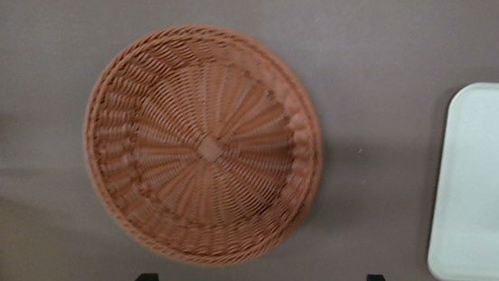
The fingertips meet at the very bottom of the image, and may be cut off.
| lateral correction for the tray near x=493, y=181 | right |
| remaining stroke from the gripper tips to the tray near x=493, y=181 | 0.287m |
